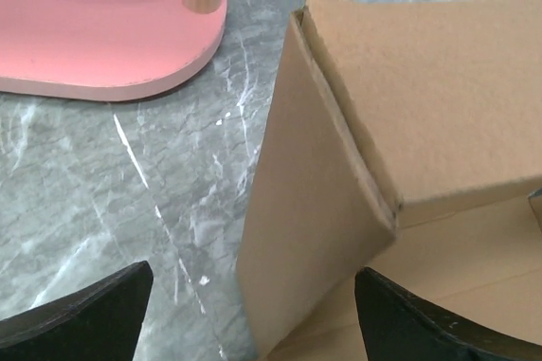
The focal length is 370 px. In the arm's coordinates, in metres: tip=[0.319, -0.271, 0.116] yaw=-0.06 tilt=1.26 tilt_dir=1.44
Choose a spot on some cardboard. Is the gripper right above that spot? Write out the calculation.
Cardboard: at (417, 120)
Going straight down, the gripper lands at: (225, 311)
Gap right in the image: about 0.020 m
Gap up in the image: about 0.011 m
Image right, in the arm's axes = (cos(yaw), sin(yaw)) = (cos(-0.06), sin(-0.06)) = (0.998, -0.060)
Image up, in the arm's axes = (-sin(yaw), cos(yaw)) = (0.060, 0.998)
Move = gap right * image right + gap up * image up = 0.020 * (0.998, -0.060) + 0.011 * (0.060, 0.998) = (0.021, 0.010) m
New position = tip + move = (0.319, -0.271) + (0.021, 0.010) = (0.340, -0.261) m
Distance to move = sqrt(0.021^2 + 0.010^2) = 0.023 m
Lined up (within 0.02 m)? 0.023 >= 0.02, so no
